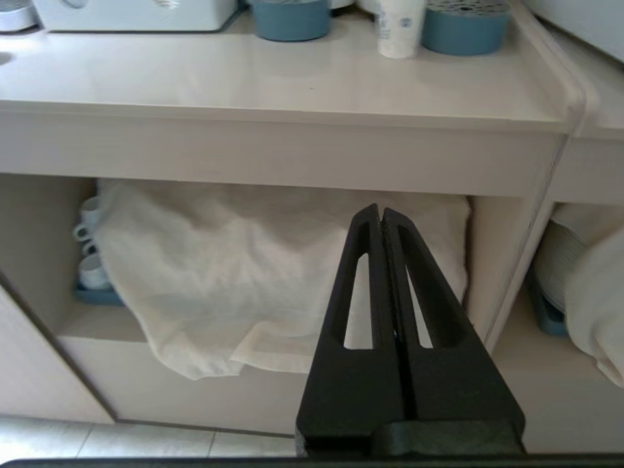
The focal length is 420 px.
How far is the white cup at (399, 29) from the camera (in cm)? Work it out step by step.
True span ≈ 5.6 cm
Opposite edges: (378, 29), (422, 29)
Span in pixels = 422 - 378 = 44 px
Depth = focal length · true span / span in pixels = 420 · 5.6 / 44 = 53.5 cm
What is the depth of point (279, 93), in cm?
48.4
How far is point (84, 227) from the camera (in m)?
0.855
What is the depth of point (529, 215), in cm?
53.0
